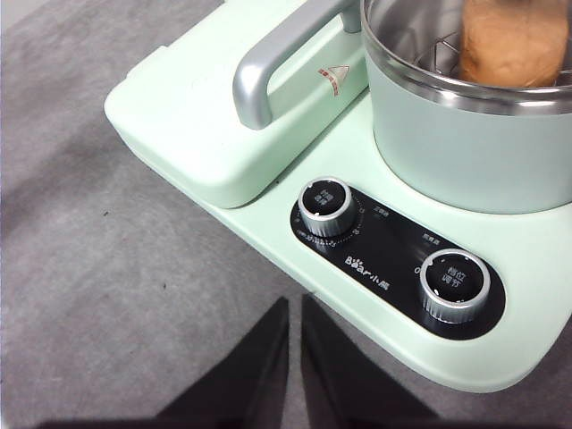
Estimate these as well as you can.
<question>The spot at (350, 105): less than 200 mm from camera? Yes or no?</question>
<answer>No</answer>
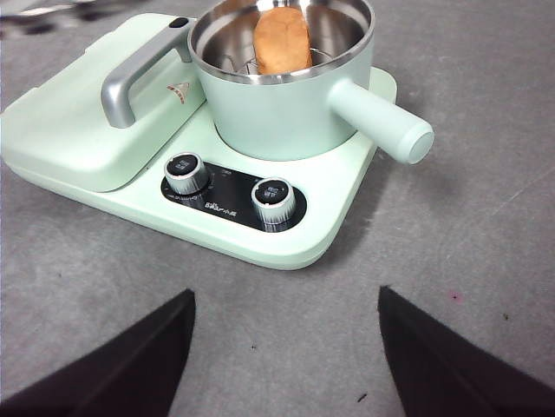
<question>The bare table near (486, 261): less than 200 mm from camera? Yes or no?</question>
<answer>No</answer>
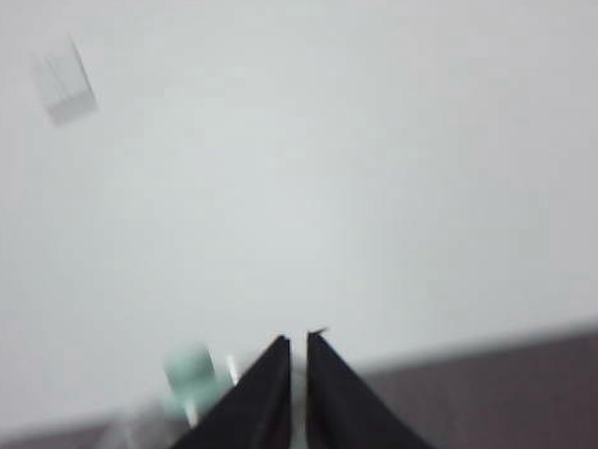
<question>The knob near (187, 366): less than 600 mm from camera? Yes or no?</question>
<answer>Yes</answer>
